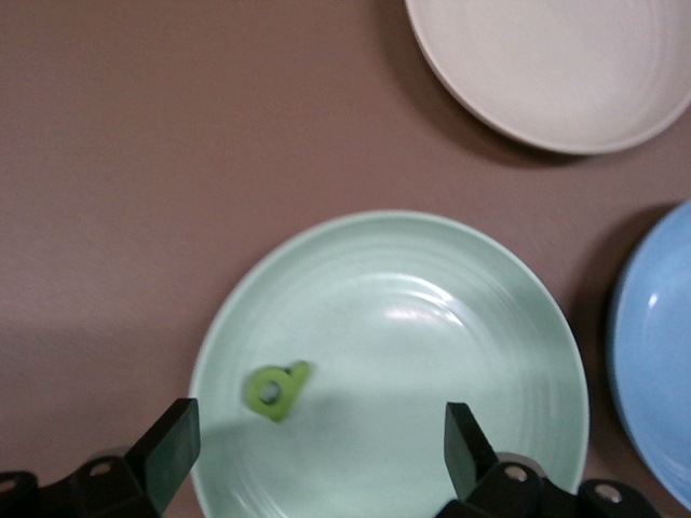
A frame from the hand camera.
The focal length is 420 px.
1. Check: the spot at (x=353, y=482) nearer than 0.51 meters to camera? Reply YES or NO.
YES
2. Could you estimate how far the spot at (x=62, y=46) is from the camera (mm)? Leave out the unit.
220
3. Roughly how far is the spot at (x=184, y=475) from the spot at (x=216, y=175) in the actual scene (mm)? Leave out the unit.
148
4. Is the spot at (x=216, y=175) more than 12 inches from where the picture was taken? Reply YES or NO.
NO
